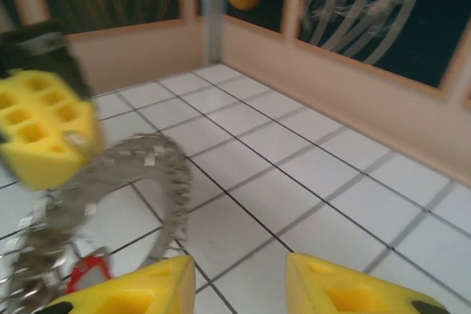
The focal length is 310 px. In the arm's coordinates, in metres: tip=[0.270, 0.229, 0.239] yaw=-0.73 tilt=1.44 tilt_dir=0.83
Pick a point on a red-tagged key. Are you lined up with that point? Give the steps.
Red-tagged key: at (91, 270)
Spot straight below the gripper: below the picture
Gap right in the picture ~ -0.072 m
Gap up in the picture ~ 0.040 m
Picture right, in the arm's axes = (cos(yaw), sin(yaw)) = (cos(-0.73), sin(-0.73)) = (0.745, -0.667)
Picture up, in the arm's axes = (-sin(yaw), cos(yaw)) = (0.667, 0.745)
Move = gap right * picture right + gap up * picture up = -0.072 * (0.745, -0.667) + 0.040 * (0.667, 0.745) = (-0.027, 0.078) m
New position = tip + move = (0.270, 0.229) + (-0.027, 0.078) = (0.243, 0.307) m
Distance to move = sqrt((-0.027)**2 + 0.078**2) = 0.083 m
Lined up (within 0.02 m)? 0.083 >= 0.02, so no
